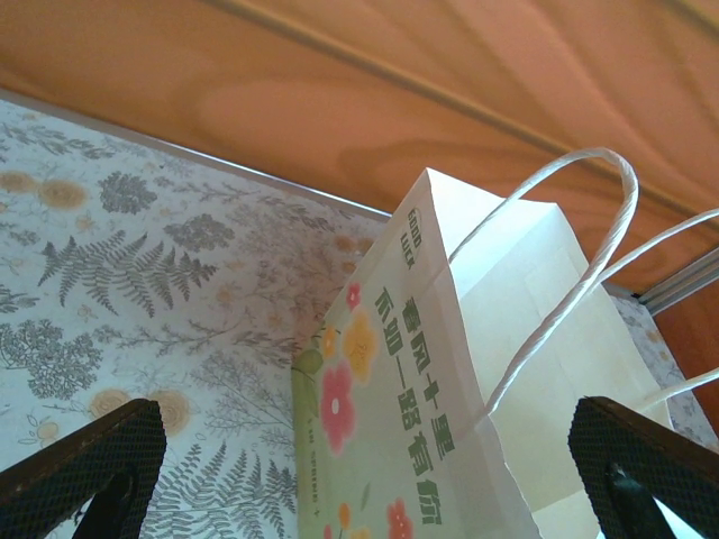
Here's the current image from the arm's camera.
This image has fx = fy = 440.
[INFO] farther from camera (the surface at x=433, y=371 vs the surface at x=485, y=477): The surface at x=433, y=371.
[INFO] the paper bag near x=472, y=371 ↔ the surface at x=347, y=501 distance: 0.16m.
